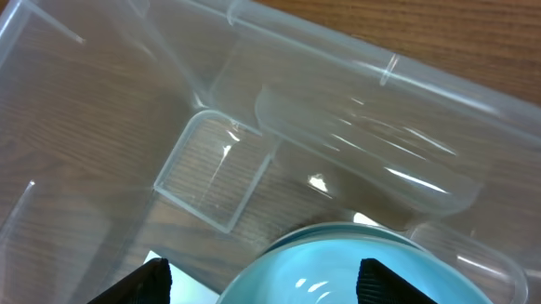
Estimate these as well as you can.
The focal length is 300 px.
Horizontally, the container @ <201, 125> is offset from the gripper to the left.
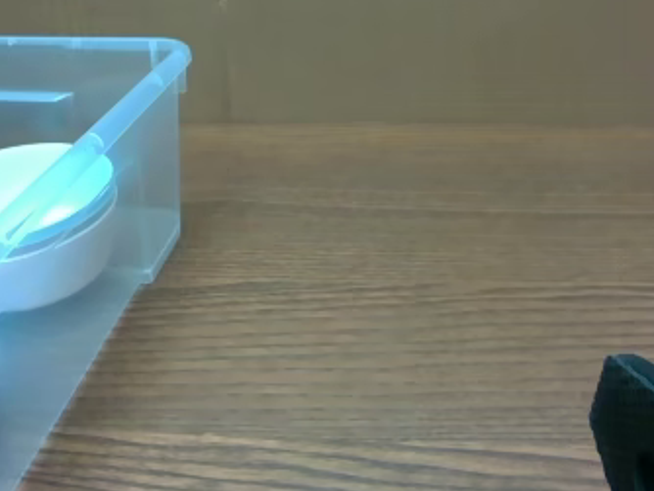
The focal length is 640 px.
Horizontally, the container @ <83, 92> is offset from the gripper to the left.
